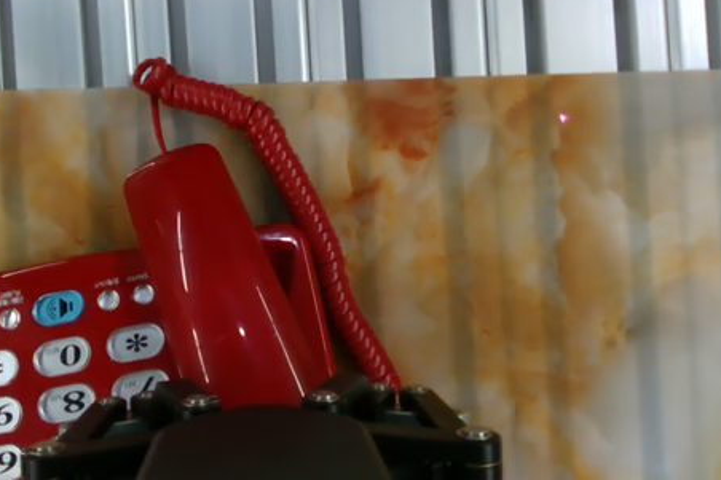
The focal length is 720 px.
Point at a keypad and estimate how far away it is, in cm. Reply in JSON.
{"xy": [55, 369], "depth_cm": 29.7}
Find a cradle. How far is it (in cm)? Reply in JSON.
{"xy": [287, 260], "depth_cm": 30.4}
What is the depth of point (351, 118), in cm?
32.8
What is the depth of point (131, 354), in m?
0.296
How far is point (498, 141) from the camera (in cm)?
32.5
